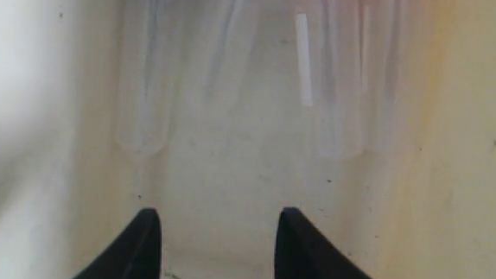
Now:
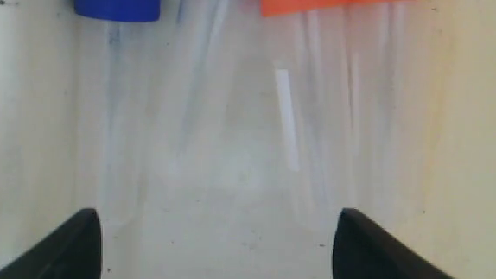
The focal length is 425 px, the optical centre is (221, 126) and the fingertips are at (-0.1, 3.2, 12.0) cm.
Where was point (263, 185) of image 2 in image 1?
[280, 123]
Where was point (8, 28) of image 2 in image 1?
out of view
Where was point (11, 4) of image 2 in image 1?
out of view
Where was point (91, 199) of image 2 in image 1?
[128, 129]
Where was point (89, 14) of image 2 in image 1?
out of view
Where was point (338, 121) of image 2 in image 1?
[348, 67]
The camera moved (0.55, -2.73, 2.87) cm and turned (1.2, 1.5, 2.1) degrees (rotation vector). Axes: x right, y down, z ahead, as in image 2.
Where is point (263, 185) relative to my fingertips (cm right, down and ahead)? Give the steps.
Same point in image 1: (280, 123)
Lens distortion: small
Without the rotation = (280, 123) rotated by (-1.2, -1.5, -2.1) degrees = (269, 130)
Disparity in y = 130 − 185 = -55 px
Pixels from centre = 130 − 126 = 4 px
Depth = (focal length × move down − pixels from centre × move ahead) ÷ disparity = (425 × (-2.73) − 4 × 2.87) ÷ (-55) = (-1160.25 − 11.48) ÷ (-55) = -1171.73 ÷ (-55) = 21.3 cm
Right of the camera = (x − centre x) × depth ÷ focal length = (263 − 221) × 21.3 ÷ 425 = 2.1 cm
Down from the camera = (y − centre y) × depth ÷ focal length = (185 − 126) × 21.3 ÷ 425 = 3.0 cm
From the fingertips = (right, down, depth) − fingertips = (2.1, 3.0, 21.3) − (-0.1, 3.2, 12.0) = (2.2, -0.2, 9.3) cm
Is that point where the fingertips would close? no
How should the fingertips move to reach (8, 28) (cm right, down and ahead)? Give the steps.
Same point in image 1: out of view, so can't triangulate
Depth ≈ 13.8 cm
Right of the camera = (x − centre x) × depth ÷ focal length = (8 − 221) × 13.8 ÷ 425 = -6.9 cm
Down from the camera = (y − centre y) × depth ÷ focal length = (28 − 126) × 13.8 ÷ 425 = -3.2 cm
From the fingertips = (right, down, depth) − fingertips = (-6.9, -3.2, 13.8) − (-0.1, 3.2, 12.0) = (-6.8, -6.4, 1.8) cm
Is that point where the fingertips would close? no
